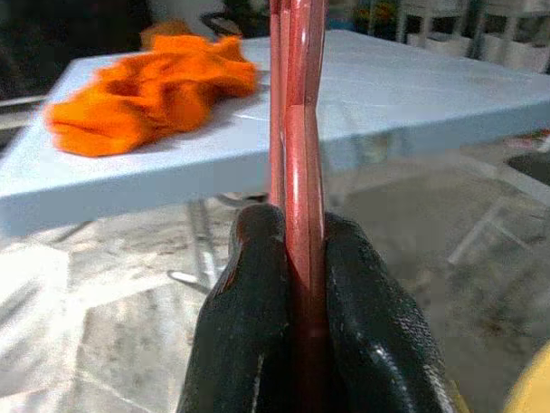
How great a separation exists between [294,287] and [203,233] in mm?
804

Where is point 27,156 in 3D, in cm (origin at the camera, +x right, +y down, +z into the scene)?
(-25.1, -5.1, 37.3)

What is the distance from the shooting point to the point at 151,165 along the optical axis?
339 millimetres

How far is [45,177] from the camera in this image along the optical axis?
0.325 meters

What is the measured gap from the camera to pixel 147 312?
44.59 inches

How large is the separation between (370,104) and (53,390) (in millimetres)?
1023

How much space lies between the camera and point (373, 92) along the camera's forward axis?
0.519m

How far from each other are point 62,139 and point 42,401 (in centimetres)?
86.4

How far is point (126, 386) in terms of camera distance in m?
0.935

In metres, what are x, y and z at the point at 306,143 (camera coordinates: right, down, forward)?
(0.007, -0.015, 0.087)

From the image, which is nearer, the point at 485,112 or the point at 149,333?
the point at 485,112

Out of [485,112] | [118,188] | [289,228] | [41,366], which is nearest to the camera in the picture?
[289,228]

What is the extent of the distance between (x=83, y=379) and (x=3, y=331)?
0.359 metres

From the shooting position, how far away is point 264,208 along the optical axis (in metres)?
0.090

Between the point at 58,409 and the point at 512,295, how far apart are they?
4.192 ft

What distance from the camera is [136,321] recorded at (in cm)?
110.8

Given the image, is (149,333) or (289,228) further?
(149,333)

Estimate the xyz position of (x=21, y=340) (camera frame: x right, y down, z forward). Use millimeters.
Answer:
(-742, 390, 1079)

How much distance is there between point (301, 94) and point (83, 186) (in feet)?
0.935

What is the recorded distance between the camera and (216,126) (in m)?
0.421

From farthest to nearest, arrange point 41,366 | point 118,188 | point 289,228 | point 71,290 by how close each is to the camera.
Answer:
1. point 71,290
2. point 41,366
3. point 118,188
4. point 289,228

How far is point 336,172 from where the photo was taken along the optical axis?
0.397 metres

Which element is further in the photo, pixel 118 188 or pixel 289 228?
pixel 118 188
